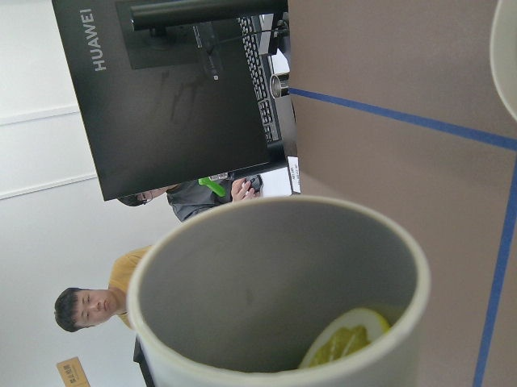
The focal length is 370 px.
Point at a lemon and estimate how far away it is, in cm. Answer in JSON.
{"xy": [346, 339], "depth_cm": 13.3}
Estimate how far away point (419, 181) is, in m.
0.425
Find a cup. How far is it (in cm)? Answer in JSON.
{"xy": [241, 274], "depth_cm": 14.3}
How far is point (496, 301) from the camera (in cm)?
37.0
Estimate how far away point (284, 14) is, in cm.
71.7
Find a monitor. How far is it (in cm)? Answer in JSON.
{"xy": [178, 89], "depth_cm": 67.5}
